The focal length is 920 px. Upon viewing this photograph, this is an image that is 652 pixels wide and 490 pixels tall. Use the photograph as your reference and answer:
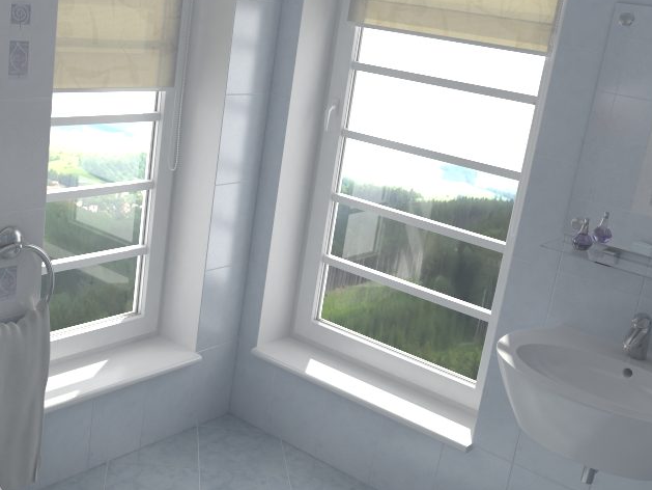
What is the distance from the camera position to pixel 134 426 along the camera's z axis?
11.0ft

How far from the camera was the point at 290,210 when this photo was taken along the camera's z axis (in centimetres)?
361

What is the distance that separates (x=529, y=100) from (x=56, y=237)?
1644 millimetres

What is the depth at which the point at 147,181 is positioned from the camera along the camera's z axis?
335cm

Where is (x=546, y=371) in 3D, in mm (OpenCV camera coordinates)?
(639, 366, 2733)

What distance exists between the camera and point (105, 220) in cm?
323

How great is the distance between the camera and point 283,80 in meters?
3.42

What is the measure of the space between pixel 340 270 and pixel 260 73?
2.73 ft

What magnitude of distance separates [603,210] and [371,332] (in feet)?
3.68

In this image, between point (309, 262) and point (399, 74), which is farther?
point (309, 262)

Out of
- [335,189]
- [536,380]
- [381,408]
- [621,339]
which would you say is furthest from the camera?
[335,189]

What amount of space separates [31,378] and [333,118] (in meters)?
1.51

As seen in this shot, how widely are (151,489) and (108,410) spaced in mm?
317

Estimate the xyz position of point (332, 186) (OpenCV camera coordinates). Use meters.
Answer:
(0.02, -0.23, 3.59)

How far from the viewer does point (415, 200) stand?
11.2ft

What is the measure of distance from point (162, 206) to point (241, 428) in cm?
97

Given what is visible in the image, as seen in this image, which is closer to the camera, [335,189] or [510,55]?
[510,55]

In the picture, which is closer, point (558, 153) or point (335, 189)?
point (558, 153)

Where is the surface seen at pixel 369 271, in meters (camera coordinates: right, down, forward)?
(0.17, 0.10, 3.56)

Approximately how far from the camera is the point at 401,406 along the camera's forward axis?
11.0 feet

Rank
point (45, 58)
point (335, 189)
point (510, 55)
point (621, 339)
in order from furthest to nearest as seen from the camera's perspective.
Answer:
point (335, 189) → point (510, 55) → point (621, 339) → point (45, 58)

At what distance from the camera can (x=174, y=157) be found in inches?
135

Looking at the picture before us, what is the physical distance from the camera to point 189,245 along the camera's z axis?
11.4ft
